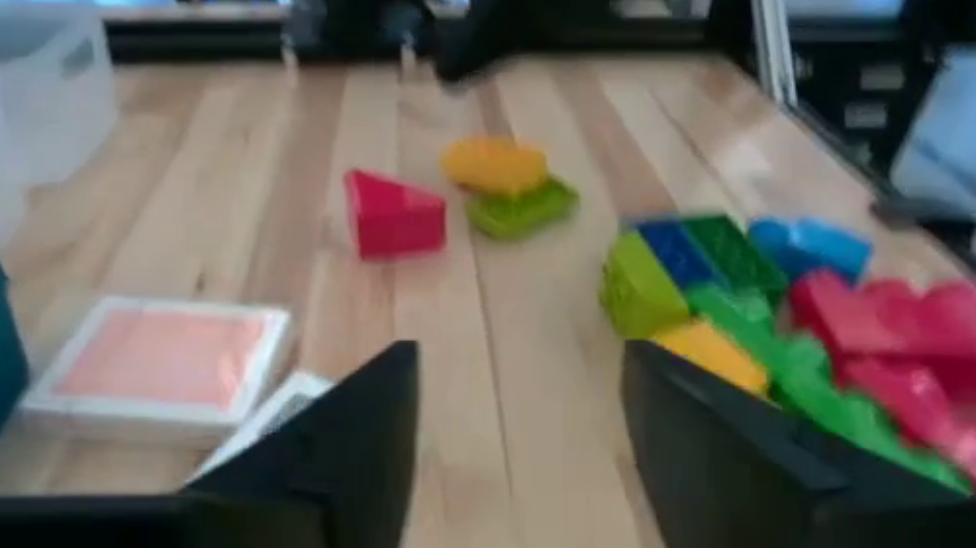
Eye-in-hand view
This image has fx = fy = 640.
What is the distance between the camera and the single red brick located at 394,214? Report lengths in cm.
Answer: 33.9
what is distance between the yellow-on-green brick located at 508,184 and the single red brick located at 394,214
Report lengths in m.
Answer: 0.075
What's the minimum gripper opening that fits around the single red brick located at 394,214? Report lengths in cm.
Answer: 5.3
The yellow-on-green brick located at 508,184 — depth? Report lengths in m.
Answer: 0.375
